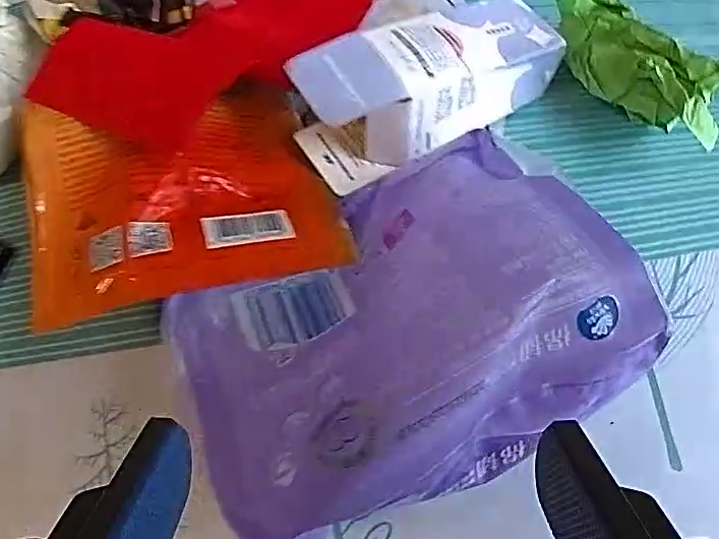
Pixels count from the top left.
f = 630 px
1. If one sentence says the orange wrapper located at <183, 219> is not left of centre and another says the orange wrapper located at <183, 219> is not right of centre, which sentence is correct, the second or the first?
the second
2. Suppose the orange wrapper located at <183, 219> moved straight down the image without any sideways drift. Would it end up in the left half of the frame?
yes
